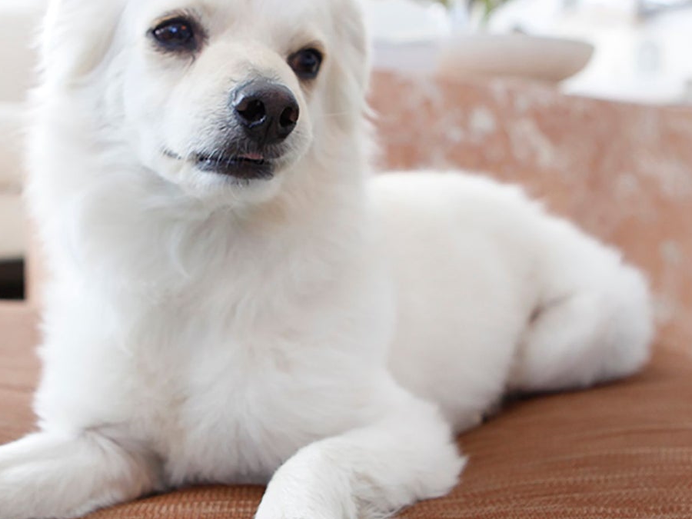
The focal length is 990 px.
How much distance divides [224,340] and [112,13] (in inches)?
21.4

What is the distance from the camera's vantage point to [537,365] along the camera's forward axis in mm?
2026

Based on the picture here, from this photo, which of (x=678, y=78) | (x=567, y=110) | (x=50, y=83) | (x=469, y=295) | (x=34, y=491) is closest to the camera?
(x=34, y=491)

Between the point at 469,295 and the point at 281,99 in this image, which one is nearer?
the point at 281,99

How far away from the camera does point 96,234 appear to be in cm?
142

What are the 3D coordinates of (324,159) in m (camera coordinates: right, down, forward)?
(-0.03, -0.15, 1.48)

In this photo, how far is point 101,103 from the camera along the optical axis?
1482mm

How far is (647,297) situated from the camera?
7.25 ft

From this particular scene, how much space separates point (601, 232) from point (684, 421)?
4.51ft

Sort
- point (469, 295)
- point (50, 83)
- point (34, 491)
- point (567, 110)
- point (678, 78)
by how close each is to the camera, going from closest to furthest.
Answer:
point (34, 491) → point (50, 83) → point (469, 295) → point (567, 110) → point (678, 78)

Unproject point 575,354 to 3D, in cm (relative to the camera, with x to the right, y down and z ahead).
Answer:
(45, 19, 201)

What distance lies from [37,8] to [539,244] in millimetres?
3938

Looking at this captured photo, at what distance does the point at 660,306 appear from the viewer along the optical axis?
3167 millimetres

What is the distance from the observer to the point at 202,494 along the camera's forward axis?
1312 millimetres

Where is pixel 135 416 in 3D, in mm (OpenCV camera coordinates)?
(-293, 219, 1355)

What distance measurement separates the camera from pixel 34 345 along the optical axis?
2138mm

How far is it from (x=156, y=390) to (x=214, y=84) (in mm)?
423

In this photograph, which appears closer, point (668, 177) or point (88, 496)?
point (88, 496)

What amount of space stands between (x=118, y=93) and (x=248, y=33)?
0.22m

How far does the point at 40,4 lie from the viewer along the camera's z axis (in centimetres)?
529

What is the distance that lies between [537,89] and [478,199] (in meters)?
0.80

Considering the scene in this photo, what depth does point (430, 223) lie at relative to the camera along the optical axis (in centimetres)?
190

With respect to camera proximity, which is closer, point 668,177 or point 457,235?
point 457,235
